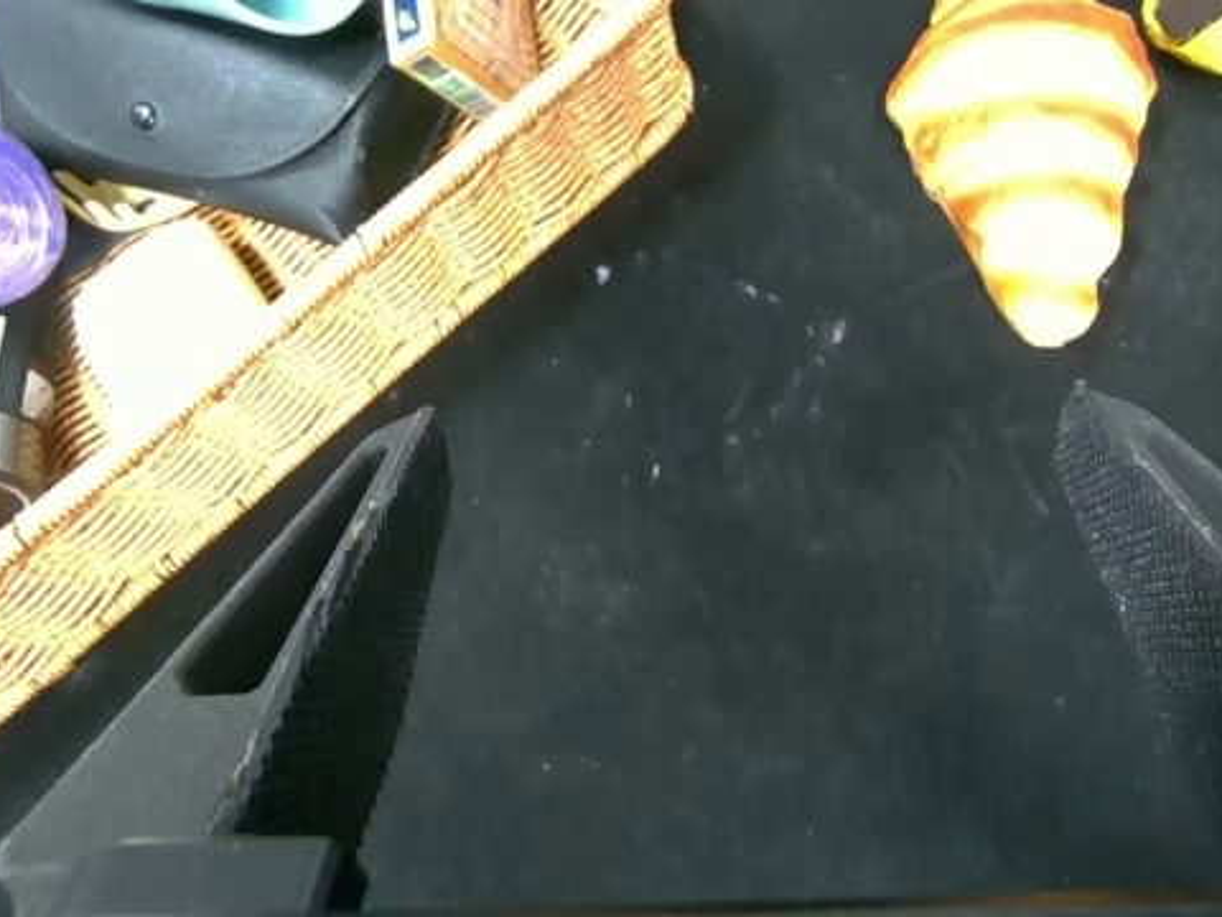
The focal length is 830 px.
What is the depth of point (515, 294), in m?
0.314
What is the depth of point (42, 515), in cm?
23.7
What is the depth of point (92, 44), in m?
0.291
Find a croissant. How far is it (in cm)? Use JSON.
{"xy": [1022, 92], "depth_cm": 25.8}
